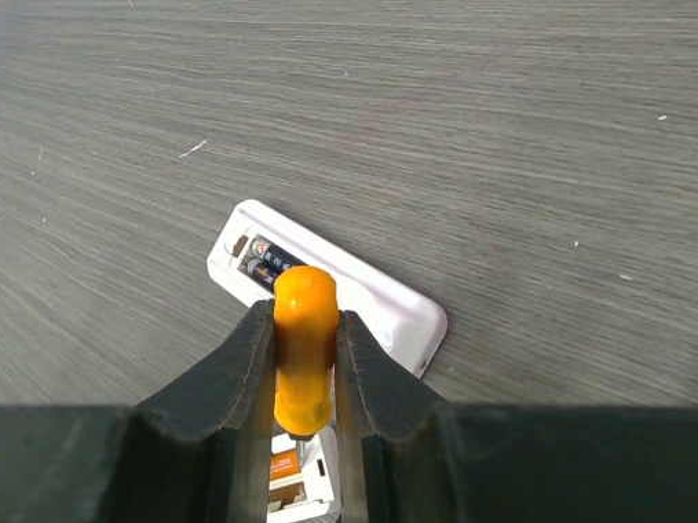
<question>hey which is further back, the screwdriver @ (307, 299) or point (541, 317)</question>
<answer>Point (541, 317).</answer>
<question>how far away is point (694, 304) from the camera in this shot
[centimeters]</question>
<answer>19.4 centimetres.</answer>
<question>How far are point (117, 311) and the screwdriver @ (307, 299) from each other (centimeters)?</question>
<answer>25.7 centimetres.</answer>
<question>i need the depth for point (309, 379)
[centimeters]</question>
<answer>13.4 centimetres.</answer>
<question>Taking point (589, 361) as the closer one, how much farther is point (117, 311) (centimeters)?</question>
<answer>13.3 centimetres.</answer>
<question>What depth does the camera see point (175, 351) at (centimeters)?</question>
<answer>30.5 centimetres.</answer>
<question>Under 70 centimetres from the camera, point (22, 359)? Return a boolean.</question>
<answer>True</answer>
